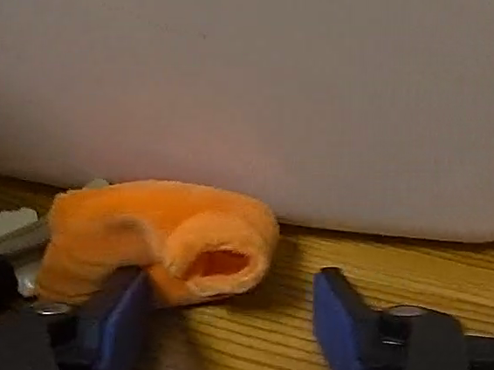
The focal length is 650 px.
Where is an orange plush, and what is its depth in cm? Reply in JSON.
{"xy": [201, 242], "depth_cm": 13.8}
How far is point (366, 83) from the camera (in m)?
0.140
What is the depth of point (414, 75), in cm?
13.7
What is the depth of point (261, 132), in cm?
15.6
